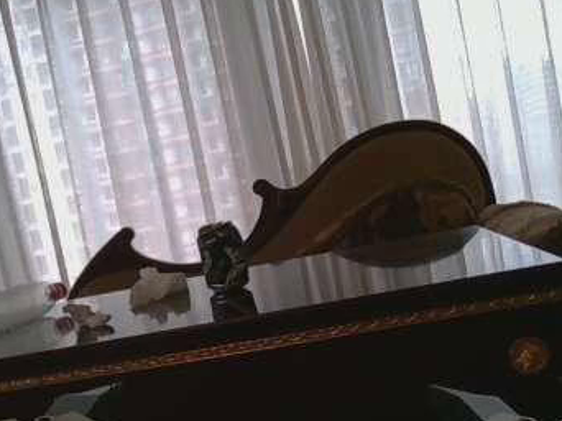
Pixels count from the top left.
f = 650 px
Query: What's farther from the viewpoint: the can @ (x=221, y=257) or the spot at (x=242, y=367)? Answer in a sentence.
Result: The can @ (x=221, y=257), it's more distant.
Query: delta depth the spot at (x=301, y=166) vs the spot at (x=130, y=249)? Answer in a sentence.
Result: It's 0.55 m farther away.
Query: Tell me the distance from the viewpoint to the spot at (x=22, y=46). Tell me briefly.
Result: Roughly 2.99 m from the viewpoint.
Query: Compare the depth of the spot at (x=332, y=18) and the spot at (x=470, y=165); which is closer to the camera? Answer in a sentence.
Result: The spot at (x=470, y=165) is the nearer one.
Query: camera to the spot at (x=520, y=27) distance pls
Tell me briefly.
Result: 2.88 m, roughly.
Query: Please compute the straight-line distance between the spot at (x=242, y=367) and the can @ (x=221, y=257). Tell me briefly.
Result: Best guess: 0.23 m.
